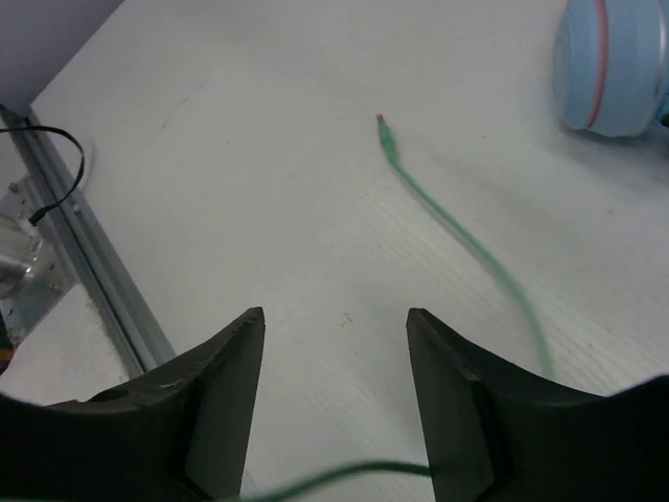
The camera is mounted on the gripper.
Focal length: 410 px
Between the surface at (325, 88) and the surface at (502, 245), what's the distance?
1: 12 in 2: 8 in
2
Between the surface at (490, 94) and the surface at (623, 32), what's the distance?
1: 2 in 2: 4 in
2
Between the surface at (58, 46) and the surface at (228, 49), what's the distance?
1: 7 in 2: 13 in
2
